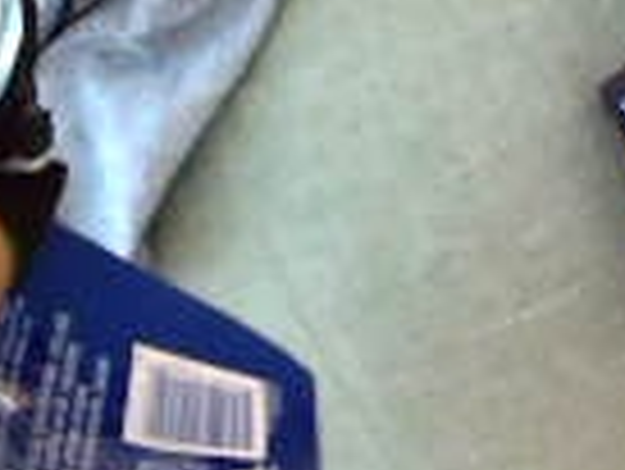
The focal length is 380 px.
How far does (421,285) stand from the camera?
14.0 cm

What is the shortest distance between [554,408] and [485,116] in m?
0.129

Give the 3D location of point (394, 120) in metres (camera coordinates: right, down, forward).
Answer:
(0.030, -0.041, 0.129)

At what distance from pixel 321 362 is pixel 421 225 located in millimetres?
77

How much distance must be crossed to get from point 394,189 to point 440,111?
0.107 ft

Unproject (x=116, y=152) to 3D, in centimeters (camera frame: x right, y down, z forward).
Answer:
(-8.2, -3.1, 14.0)

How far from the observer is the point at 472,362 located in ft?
0.460

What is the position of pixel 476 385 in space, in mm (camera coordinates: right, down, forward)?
(67, 66, 142)

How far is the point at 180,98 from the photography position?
0.134 m

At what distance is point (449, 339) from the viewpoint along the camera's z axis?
14.1 cm

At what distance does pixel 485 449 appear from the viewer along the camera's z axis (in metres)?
0.149

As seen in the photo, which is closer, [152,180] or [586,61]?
[586,61]

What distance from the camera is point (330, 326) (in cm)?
15.8

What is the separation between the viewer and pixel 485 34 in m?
0.109

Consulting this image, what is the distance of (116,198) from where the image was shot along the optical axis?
144mm

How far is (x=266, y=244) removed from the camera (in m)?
0.160

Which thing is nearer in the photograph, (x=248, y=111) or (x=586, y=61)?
(x=586, y=61)

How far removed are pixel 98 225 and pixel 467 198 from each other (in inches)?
6.47

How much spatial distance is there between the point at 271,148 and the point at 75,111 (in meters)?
0.105

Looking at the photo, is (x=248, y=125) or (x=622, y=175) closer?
(x=622, y=175)
